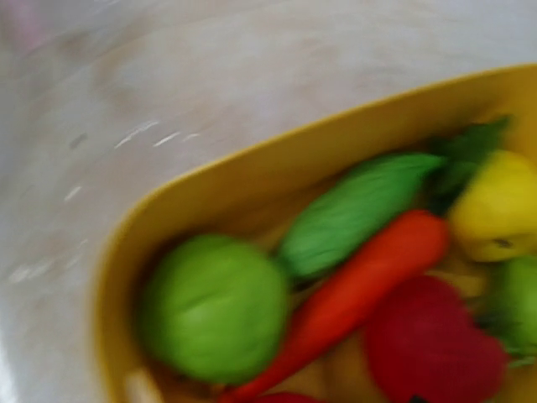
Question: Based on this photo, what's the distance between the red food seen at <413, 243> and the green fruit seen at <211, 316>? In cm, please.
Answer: I'd say 13.3 centimetres.

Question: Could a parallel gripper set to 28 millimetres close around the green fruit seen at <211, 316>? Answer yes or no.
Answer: no

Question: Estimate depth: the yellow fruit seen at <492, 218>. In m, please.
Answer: 0.249 metres from the camera.

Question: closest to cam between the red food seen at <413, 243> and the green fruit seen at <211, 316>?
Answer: The green fruit, it seems.

